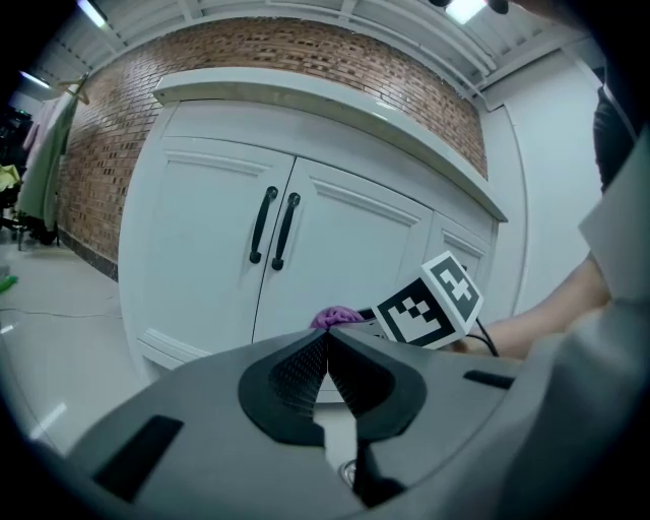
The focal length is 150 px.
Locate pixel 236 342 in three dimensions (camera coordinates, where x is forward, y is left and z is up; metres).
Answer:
(0.237, 0.166, -0.160)

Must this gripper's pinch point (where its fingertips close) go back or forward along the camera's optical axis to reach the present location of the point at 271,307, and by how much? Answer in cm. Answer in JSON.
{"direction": "forward", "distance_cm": 13.1}

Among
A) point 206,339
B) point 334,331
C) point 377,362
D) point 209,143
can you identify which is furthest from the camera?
point 206,339

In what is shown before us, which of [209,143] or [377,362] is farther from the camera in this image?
[209,143]

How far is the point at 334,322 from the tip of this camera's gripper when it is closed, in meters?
0.132

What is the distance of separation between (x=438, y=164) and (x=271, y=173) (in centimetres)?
32.9

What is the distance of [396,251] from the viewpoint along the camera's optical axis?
275 millimetres

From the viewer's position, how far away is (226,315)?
0.230 meters

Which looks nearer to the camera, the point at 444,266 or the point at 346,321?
the point at 444,266

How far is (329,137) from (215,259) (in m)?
0.281

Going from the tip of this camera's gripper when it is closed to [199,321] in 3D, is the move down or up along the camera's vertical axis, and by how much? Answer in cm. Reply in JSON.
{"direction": "down", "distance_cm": 6.7}

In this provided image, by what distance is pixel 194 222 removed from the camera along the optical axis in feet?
0.675

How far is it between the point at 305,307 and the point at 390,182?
273 millimetres

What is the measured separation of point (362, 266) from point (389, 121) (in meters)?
0.260

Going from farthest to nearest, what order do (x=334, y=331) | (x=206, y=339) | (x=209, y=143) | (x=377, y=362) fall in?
(x=206, y=339)
(x=209, y=143)
(x=334, y=331)
(x=377, y=362)

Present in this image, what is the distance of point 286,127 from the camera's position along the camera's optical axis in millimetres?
211

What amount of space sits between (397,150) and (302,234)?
0.814 ft

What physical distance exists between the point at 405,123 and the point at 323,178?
187mm

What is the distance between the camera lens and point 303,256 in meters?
0.243

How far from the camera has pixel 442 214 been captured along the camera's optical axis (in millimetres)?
288

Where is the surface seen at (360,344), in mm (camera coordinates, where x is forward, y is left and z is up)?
(81, -20, -52)

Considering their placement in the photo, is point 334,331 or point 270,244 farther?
point 270,244

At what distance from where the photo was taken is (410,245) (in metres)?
0.278

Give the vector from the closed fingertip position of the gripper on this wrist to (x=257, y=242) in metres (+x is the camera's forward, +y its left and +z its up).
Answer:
(0.098, 0.106, 0.073)

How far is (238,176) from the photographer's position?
0.212 meters

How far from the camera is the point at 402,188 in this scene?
0.857 feet

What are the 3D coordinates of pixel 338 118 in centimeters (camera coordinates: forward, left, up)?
(21.5, -2.2, 24.3)
